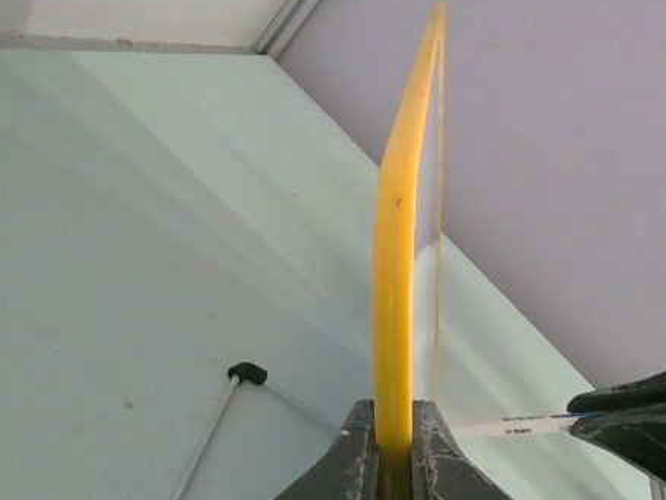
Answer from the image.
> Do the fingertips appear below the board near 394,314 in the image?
Yes.
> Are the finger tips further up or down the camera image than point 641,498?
In the camera image, the finger tips appear further up.
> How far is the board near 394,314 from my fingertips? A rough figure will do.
My estimate: 0.04 meters.
